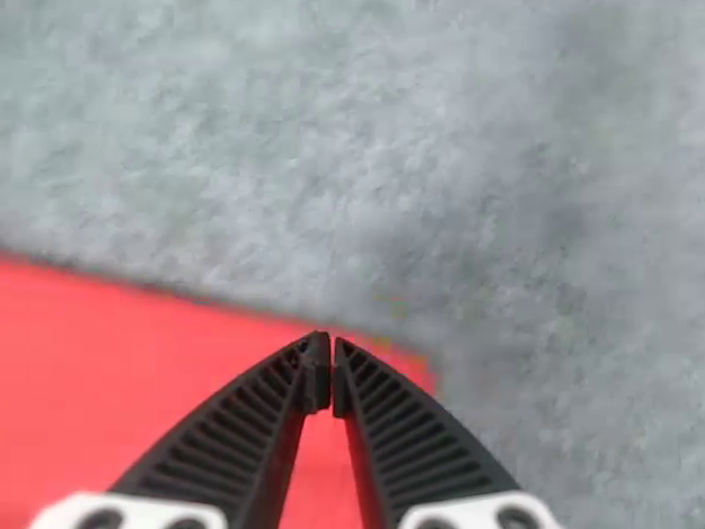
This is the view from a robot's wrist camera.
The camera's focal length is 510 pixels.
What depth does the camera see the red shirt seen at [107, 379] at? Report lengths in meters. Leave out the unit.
0.155

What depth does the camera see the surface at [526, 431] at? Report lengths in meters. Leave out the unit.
0.169

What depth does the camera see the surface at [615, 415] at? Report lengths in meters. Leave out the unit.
0.173

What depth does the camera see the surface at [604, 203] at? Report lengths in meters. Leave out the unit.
0.170

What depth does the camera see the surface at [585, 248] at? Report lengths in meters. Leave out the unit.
0.170

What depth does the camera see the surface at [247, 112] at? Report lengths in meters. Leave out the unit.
0.158

